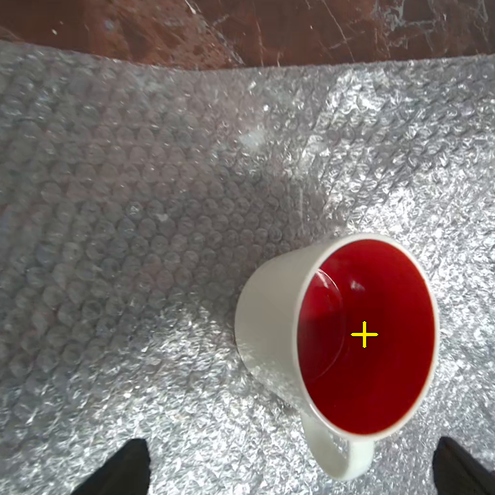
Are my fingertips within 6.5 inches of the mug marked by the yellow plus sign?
yes
